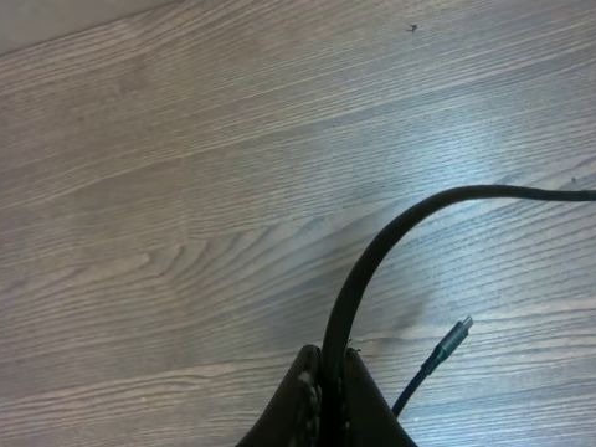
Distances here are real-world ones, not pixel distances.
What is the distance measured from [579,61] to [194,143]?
1.249ft

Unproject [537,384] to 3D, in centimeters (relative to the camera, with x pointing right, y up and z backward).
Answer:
(21.5, -14.5, -34.3)

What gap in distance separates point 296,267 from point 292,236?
0.031 metres

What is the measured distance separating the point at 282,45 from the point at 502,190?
0.853ft

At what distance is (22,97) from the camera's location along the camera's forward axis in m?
0.481

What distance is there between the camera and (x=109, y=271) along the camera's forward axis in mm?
445

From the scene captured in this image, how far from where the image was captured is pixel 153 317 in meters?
0.431

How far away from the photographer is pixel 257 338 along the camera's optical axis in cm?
40.4

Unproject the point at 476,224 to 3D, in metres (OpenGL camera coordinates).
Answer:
(0.166, -0.001, -0.361)

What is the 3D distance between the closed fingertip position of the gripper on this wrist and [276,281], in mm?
310

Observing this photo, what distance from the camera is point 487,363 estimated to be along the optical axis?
1.159 ft

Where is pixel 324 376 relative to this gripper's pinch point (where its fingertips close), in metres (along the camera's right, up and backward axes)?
(-0.002, 0.003, 0.013)

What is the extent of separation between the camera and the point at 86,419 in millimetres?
443

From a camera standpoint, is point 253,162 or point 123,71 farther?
point 123,71

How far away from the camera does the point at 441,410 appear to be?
36.1cm

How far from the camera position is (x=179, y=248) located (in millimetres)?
428

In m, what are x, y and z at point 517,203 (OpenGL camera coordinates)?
(0.202, 0.019, -0.354)

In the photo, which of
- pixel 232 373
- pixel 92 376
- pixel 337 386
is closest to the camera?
pixel 337 386

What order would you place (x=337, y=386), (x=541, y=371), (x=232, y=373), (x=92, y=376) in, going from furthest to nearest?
1. (x=92, y=376)
2. (x=232, y=373)
3. (x=541, y=371)
4. (x=337, y=386)

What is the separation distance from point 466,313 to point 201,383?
0.269 m

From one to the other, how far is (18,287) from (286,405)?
1.669ft

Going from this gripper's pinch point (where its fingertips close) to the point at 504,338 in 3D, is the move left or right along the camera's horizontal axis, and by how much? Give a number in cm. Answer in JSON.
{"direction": "right", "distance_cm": 18.1}

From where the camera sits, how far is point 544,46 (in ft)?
1.163

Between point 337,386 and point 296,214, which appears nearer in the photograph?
point 337,386

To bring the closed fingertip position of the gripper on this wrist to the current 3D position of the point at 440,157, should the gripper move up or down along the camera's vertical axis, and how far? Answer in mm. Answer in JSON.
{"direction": "up", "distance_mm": 97}

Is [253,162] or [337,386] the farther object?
[253,162]
